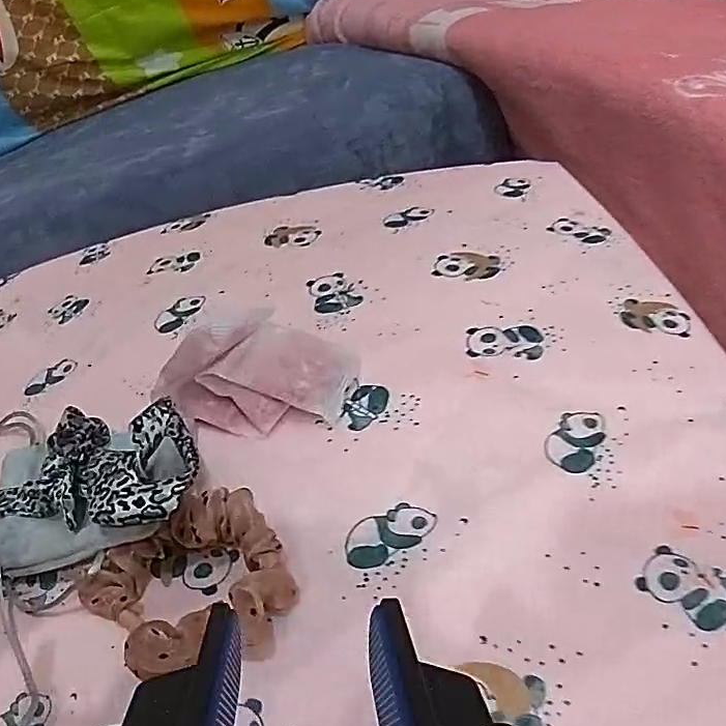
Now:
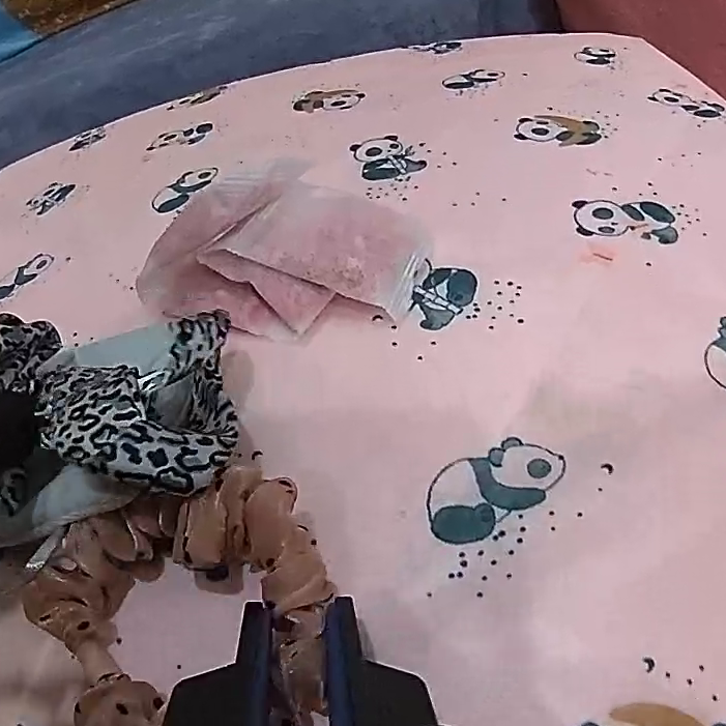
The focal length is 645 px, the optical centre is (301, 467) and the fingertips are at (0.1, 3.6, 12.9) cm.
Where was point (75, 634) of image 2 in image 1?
[117, 606]
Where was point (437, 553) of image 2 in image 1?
[350, 574]
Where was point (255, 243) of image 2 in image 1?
[235, 368]
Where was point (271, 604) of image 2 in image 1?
[237, 603]
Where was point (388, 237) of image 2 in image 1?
[327, 363]
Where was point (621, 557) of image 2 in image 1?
[469, 576]
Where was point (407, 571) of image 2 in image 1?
[330, 584]
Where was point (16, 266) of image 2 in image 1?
[44, 368]
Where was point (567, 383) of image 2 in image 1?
[443, 466]
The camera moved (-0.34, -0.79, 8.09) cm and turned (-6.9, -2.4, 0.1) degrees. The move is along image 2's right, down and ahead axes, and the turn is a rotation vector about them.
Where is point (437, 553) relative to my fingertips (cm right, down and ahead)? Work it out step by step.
Match in image 1: (350, 574)
Lens distortion: small
Without the rotation = (350, 574) rotated by (6.9, 2.4, -0.1) degrees = (377, 496)
Shift in x = 377 - 437 = -60 px
Pixels from centre = 377 - 301 = 76 px
Depth = (focal length * move right - pixels from centre * move ahead) / shift = (645 * (-0.34) - 76 * 8.09) / (-60) = (-219.3 - 614.84) / (-60) = -834.14 / (-60) = 13.9 cm
Right of the camera = (x - centre x) * depth / focal length = (437 - 301) * 13.9 / 645 = 2.9 cm
Down from the camera = (y - centre y) * depth / focal length = (553 - 467) * 13.9 / 645 = 1.9 cm
From the fingertips = (right, down, depth) - fingertips = (2.9, 1.9, 13.9) - (0.1, 3.6, 12.9) = (2.8, -1.7, 1.0) cm
Between the fingers? maybe
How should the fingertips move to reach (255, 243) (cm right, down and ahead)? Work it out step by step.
Match in image 1: (235, 368)
Lens distortion: too large to triangulate
Depth ~ 17.4 cm
Right of the camera ~ -1.3 cm
Down from the camera ~ -6.3 cm
From the fingertips = (right, down, depth) - fingertips = (-1.3, -6.3, 17.4) - (0.1, 3.6, 12.9) = (-1.4, -9.9, 4.5) cm
Between the fingers? no
